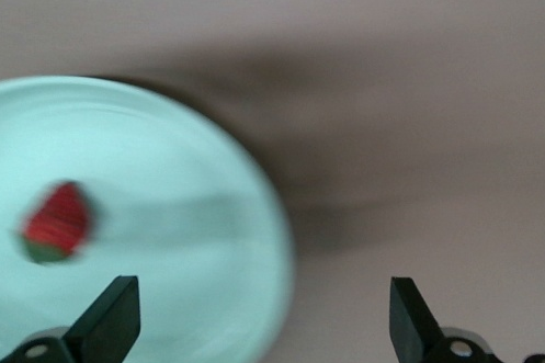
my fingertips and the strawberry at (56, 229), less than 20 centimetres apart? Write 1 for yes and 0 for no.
1
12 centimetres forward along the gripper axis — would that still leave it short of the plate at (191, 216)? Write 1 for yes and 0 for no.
0
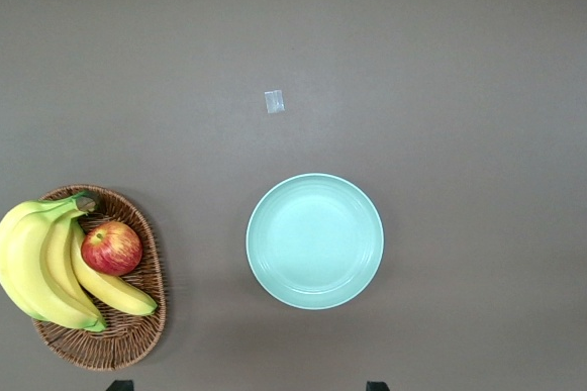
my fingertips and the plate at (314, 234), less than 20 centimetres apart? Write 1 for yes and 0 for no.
0
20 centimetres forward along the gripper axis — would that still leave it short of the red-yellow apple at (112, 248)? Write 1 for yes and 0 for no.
1
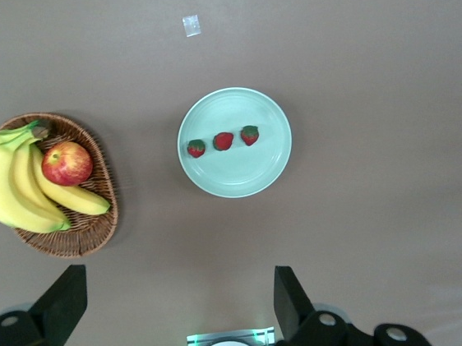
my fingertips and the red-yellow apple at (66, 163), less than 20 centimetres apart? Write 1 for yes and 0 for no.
0
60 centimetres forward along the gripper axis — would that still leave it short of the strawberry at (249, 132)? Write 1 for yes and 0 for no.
0
